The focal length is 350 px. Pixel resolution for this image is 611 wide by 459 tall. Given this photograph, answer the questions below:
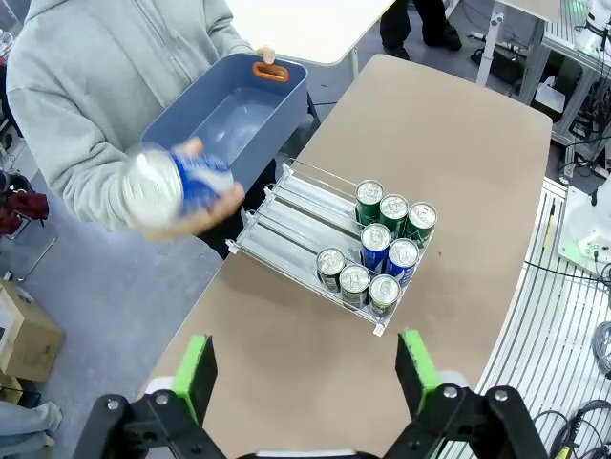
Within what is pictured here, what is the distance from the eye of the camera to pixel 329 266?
586 millimetres

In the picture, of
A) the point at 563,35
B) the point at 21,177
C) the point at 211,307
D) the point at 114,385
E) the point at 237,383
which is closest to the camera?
the point at 237,383

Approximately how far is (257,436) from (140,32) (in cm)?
78.4

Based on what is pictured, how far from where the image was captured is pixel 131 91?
532 millimetres

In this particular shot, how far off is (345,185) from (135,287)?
149.9 cm

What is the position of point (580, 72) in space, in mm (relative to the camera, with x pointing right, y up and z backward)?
(1739, 1013, -1498)

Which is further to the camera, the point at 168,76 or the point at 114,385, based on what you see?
the point at 114,385

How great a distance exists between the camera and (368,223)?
677mm

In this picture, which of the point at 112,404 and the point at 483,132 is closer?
the point at 112,404

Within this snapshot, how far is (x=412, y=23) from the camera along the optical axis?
8.114 feet

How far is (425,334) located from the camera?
62.7 centimetres

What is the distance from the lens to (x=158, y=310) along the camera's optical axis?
1.69 m

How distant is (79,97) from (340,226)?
0.58 meters

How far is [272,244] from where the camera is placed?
750 millimetres

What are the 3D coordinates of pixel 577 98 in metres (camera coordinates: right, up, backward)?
(1.452, 0.719, -1.331)

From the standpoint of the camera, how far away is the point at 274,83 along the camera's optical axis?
663mm

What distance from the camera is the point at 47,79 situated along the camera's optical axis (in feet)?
1.31

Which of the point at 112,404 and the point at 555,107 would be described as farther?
the point at 555,107

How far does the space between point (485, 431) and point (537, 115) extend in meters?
1.04

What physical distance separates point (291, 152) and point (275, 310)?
1365 mm

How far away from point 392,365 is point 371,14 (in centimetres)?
120.3

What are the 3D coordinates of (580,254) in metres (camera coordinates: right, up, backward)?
(0.758, -0.063, -0.734)

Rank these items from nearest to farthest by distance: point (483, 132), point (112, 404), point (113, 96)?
point (112, 404), point (113, 96), point (483, 132)
